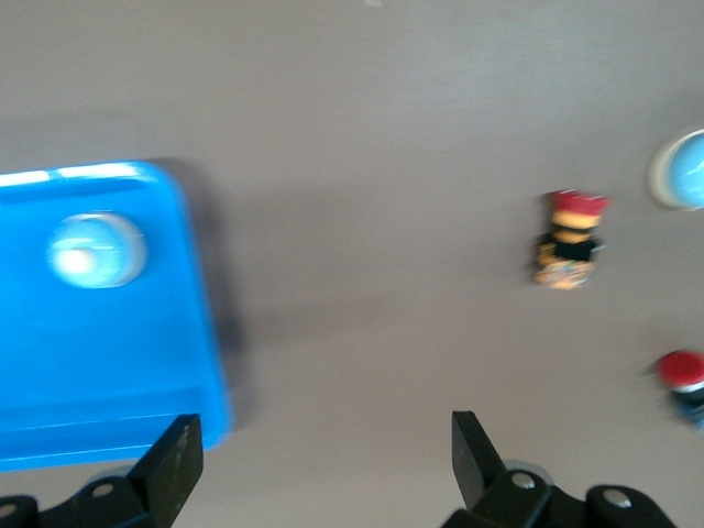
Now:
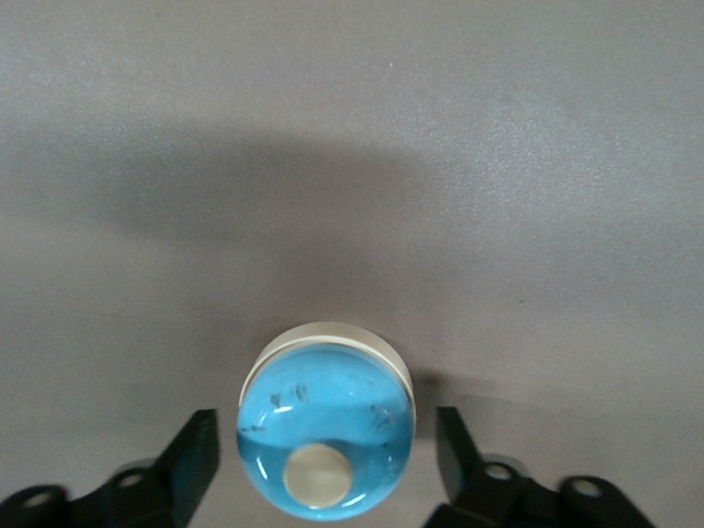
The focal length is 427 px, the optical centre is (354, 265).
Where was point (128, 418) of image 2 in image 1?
[365, 229]
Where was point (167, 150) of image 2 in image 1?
[350, 100]
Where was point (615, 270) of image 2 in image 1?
[551, 76]
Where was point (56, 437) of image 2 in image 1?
[336, 252]
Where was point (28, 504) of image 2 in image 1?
on the gripper
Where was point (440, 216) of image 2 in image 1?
[470, 83]
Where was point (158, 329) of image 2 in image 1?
[368, 181]
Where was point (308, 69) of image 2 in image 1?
[397, 44]
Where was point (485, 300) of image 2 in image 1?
[501, 112]
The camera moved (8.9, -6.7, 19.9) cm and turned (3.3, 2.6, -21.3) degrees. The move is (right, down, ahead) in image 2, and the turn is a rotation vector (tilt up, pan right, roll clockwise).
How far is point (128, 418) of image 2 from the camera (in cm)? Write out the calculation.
Same point in image 1: (365, 229)
Lens distortion: small
Corrected for the turn = (365, 229) rotated by (-3.3, -2.6, 21.3) degrees = (354, 256)
Shift in x = 354 - 128 = 226 px
Pixels from centre = 354 - 354 = 0 px
Depth = (focal length * move right - pixels from centre * move ahead) / shift = (427 * 8.9 - 0 * 19.9) / 226 = (3800.3 - 0) / 226 = 3800.3 / 226 = 16.8 cm
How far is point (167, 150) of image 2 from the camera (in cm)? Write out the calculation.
Same point in image 1: (350, 100)
Lens distortion: small
Corrected for the turn = (350, 100) rotated by (-3.3, -2.6, 21.3) degrees = (386, 133)
Shift in x = 386 - 167 = 219 px
Pixels from centre = 386 - 354 = 32 px
Depth = (focal length * move right - pixels from centre * move ahead) / shift = (427 * 8.9 - 32 * 19.9) / 219 = (3800.3 - 636.8) / 219 = 3163.5 / 219 = 14.4 cm
